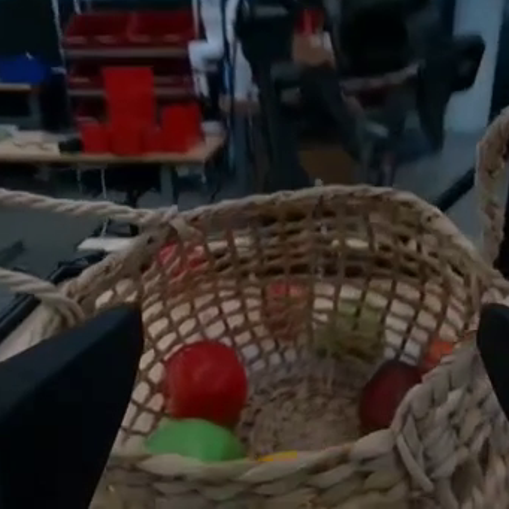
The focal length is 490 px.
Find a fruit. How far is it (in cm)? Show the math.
Location: (205, 381)
Edges: (165, 373), (246, 389)
Size in the image = sqrt((246 - 165)**2 + (389 - 373)**2) = 83 px
True size ~ 7.5 cm
Depth = focal length * true size / size in the image = 490 * 7.5 / 83 = 44.3 cm
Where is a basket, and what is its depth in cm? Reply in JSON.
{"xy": [360, 247], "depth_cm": 41.3}
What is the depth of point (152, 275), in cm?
38.4
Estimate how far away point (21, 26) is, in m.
4.785
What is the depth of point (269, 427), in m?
0.463
